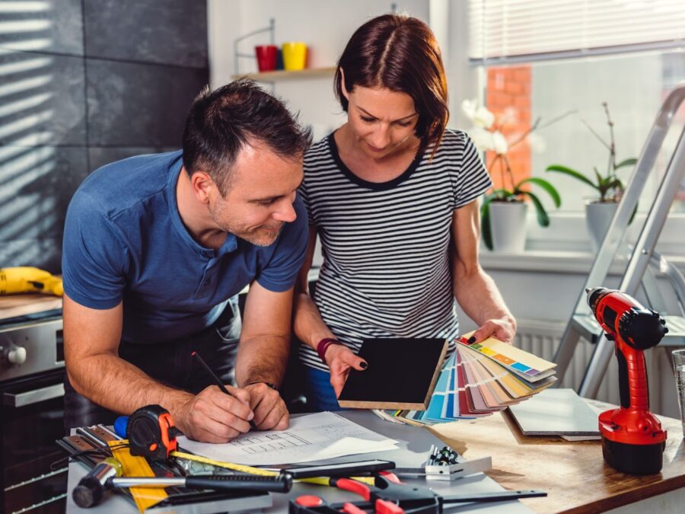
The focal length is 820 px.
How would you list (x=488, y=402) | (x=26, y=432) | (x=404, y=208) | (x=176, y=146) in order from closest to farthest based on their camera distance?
(x=488, y=402) < (x=404, y=208) < (x=26, y=432) < (x=176, y=146)

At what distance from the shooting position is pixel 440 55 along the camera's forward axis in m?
1.63

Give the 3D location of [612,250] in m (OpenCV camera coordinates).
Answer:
(0.80, -0.02, 2.44)

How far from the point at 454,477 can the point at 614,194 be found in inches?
75.5

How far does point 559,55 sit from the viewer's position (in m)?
2.89

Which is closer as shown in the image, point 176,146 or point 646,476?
point 646,476

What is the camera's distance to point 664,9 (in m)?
2.66

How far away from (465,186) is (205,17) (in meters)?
2.10

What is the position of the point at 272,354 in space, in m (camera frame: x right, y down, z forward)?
(-0.15, 0.20, 1.71)

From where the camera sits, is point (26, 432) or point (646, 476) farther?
point (26, 432)

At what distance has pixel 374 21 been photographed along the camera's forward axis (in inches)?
63.0

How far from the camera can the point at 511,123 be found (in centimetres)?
307

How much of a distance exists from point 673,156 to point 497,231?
0.84 metres

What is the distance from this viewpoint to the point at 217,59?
3487 mm

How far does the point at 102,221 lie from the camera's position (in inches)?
60.4

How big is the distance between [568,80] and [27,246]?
200 cm

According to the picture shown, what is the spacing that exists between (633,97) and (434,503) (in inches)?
86.6

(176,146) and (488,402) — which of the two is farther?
(176,146)

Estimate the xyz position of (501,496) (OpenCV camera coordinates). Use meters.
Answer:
(0.20, 0.31, 1.06)

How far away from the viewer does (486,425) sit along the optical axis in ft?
4.71

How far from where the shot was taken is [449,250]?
1879 mm

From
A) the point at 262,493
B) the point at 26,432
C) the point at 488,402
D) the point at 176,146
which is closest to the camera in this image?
the point at 262,493

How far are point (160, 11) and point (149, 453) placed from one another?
2522 mm
